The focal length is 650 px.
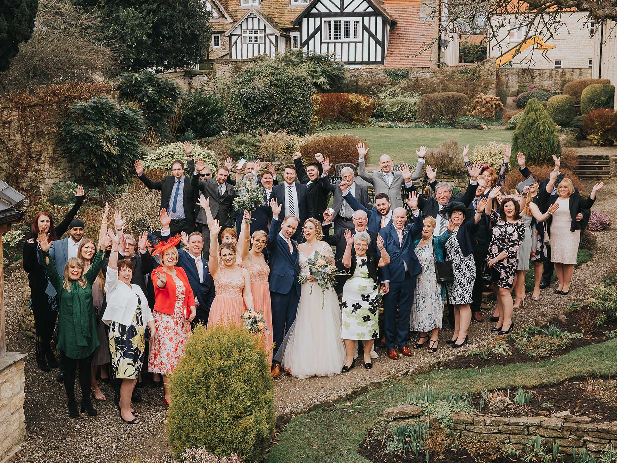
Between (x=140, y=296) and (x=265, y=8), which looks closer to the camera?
(x=140, y=296)

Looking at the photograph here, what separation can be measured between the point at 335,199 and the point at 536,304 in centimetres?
351

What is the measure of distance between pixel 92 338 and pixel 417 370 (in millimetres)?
3844

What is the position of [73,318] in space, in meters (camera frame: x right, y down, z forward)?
(-2.46, 0.91, 6.73)

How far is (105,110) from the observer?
15.5 m

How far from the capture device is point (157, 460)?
5432 millimetres

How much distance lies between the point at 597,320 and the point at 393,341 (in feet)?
9.45

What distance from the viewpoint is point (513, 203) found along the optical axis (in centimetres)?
870

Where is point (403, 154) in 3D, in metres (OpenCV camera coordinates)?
(3.16, -2.57, 21.52)

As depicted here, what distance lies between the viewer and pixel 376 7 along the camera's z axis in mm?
36428

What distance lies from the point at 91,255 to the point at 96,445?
1.98m

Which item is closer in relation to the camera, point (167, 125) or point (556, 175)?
point (556, 175)

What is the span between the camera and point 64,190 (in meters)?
14.3

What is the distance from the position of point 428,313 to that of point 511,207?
179cm

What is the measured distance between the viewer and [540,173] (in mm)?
13664

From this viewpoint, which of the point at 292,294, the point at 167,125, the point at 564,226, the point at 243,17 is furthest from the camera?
the point at 243,17

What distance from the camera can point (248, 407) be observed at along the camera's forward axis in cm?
558

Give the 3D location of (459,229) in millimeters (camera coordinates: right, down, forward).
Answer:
(1981, -32, 8518)

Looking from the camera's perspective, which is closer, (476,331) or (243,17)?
(476,331)

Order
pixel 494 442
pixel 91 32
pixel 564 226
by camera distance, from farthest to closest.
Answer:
1. pixel 91 32
2. pixel 564 226
3. pixel 494 442

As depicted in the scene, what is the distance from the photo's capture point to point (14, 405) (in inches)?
249

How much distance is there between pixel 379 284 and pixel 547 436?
2.77 meters

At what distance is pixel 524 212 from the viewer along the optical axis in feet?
32.8
